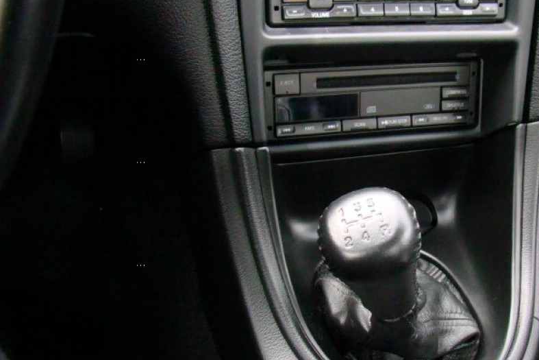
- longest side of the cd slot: 12 centimeters
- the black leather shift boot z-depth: 79 centimeters
